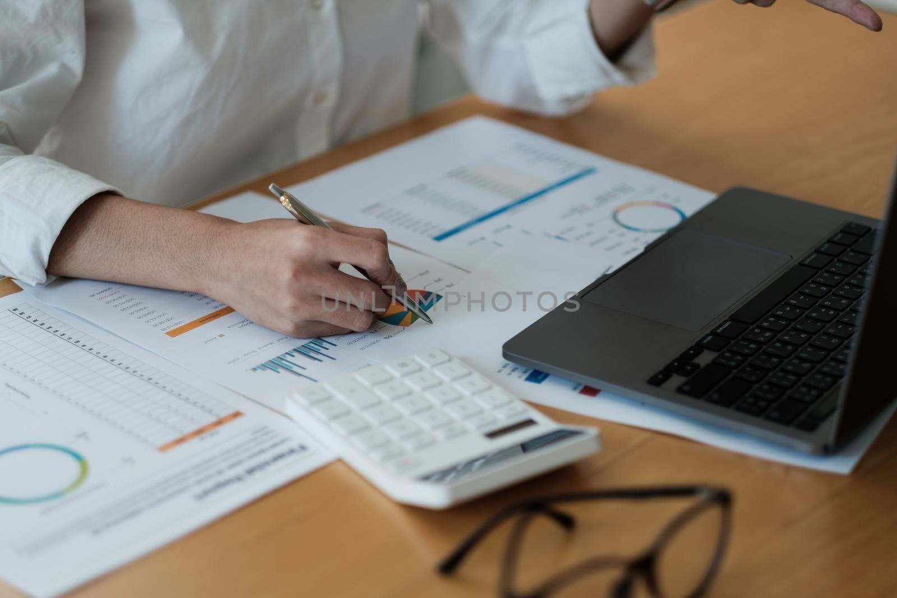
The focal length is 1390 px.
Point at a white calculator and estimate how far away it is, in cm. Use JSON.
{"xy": [434, 430], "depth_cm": 72.8}
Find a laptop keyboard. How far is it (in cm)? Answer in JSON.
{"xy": [786, 339], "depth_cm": 79.3}
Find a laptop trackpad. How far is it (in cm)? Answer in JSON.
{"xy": [687, 279], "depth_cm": 86.7}
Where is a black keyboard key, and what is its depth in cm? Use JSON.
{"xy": [772, 294], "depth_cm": 84.1}
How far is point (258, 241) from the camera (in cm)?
83.9
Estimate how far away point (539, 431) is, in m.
0.730
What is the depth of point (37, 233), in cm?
86.9
